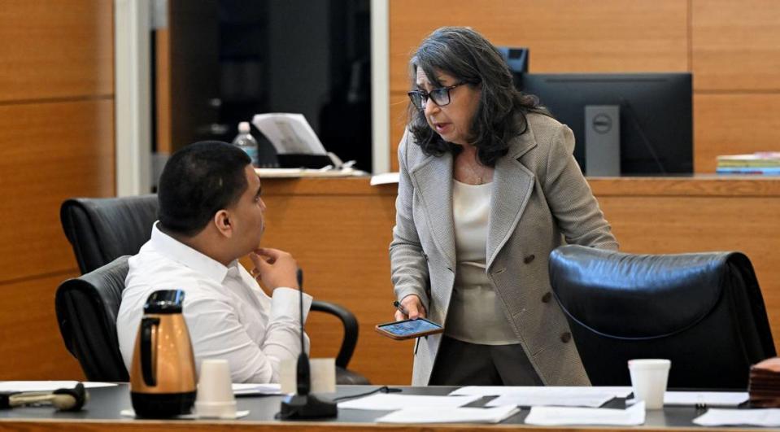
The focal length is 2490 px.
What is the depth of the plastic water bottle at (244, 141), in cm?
1048.4
